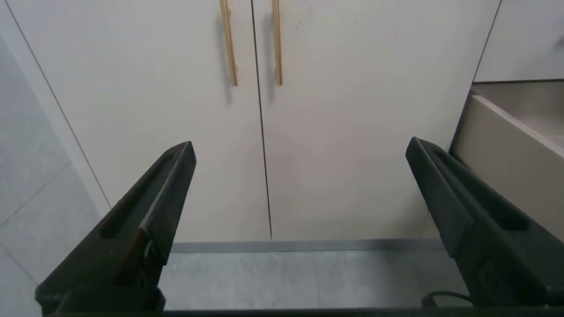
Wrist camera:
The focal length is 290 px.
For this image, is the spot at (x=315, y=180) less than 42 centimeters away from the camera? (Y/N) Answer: N
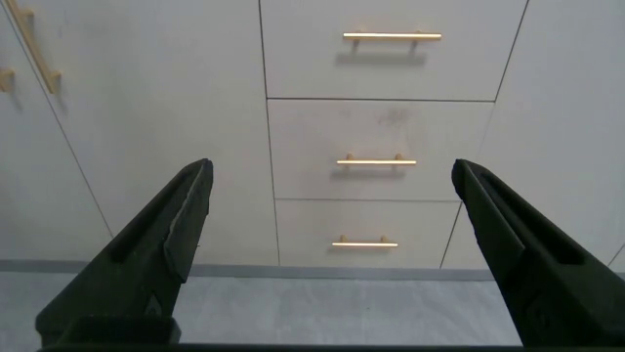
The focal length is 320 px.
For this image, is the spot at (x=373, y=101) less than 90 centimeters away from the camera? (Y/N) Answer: Y
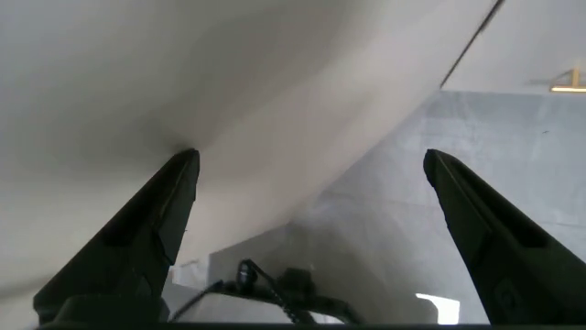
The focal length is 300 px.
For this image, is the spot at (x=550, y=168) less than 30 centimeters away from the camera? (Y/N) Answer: N
